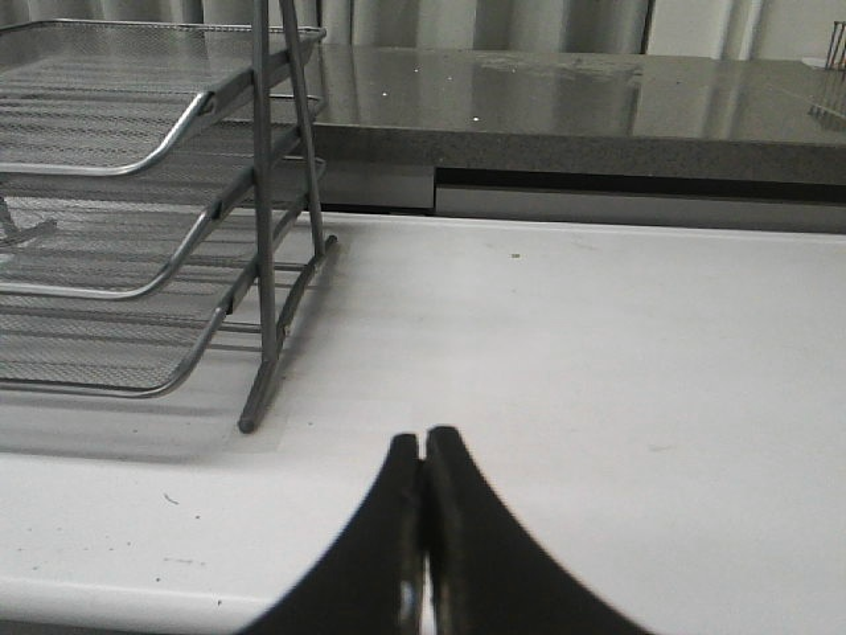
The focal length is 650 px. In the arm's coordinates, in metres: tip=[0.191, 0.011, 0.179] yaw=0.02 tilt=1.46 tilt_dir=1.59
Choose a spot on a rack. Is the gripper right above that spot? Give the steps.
Rack: pixel (93, 298)
Where the gripper would land: below the picture
Offset right in the picture ≈ -0.162 m
Offset up in the picture ≈ 0.196 m
Picture right, in the arm's axes = (cos(yaw), sin(yaw)) = (cos(0.02), sin(0.02)) = (1.000, 0.020)
Picture up, in the arm's axes = (-sin(yaw), cos(yaw)) = (-0.020, 1.000)
Move = offset right · picture right + offset up · picture up = -0.162 · (1.000, 0.020) + 0.196 · (-0.020, 1.000) = (-0.166, 0.193) m
New position = tip + move = (0.191, 0.011) + (-0.166, 0.193) = (0.025, 0.204) m
Length of the move = √((-0.166)² + 0.193²) = 0.255 m
Lined up (within 0.02 m)? 0.255 ≥ 0.02, so no
